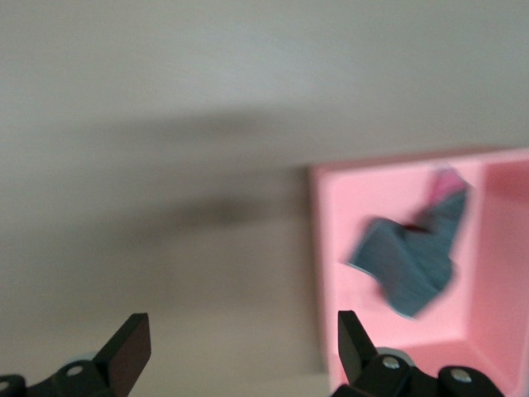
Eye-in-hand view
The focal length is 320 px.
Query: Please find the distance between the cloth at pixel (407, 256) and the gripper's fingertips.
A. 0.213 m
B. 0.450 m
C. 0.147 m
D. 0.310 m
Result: D.
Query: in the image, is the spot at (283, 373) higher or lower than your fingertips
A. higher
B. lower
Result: B.
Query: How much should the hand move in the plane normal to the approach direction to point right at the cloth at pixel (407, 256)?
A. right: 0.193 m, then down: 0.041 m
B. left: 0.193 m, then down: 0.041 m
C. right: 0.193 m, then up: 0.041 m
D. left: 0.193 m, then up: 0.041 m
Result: A.
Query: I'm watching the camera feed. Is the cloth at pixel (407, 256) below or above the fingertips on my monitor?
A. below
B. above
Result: B.
